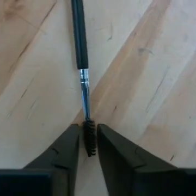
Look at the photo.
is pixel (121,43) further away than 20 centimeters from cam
No.

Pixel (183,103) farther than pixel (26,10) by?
4.6 centimeters.

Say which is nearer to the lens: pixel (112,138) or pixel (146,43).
Pixel (112,138).

